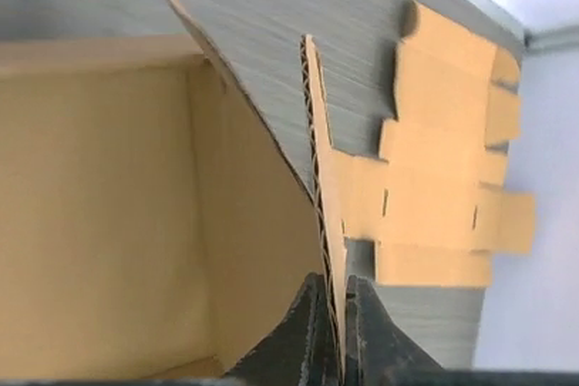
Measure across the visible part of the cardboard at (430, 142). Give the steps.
Physical span ≈ 34.5 cm
Edge pixels: (414, 3), (447, 285)
Span in pixels = √((447 − 414)² + (285 − 3)²) = 284 px
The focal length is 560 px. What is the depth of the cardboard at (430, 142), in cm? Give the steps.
Distance from the camera = focal length × physical span / span in pixels = 560 × 34.5 / 284 = 68.0 cm
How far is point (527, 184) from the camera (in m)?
0.827
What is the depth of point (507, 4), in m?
0.778
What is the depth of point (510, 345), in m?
0.800
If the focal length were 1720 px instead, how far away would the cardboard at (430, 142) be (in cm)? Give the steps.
Distance from the camera = focal length × physical span / span in pixels = 1720 × 34.5 / 284 = 208.9 cm
